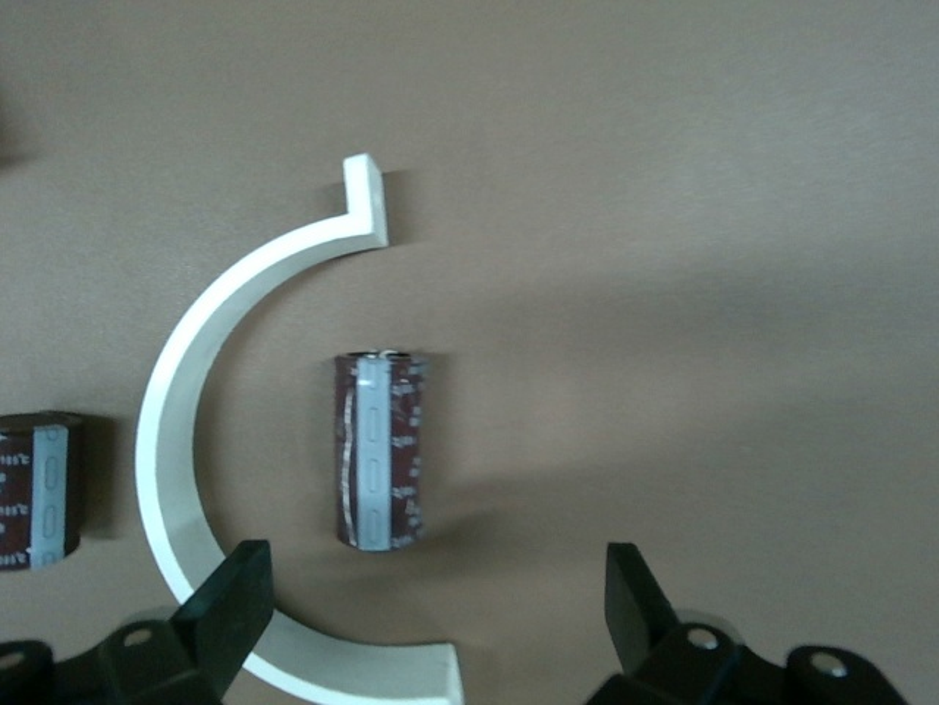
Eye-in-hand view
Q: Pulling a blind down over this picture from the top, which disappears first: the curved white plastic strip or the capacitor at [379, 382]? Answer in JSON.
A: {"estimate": "the capacitor"}
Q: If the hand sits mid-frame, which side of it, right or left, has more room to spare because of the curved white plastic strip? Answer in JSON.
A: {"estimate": "right"}
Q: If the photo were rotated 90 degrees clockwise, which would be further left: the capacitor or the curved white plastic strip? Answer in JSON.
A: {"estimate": "the curved white plastic strip"}
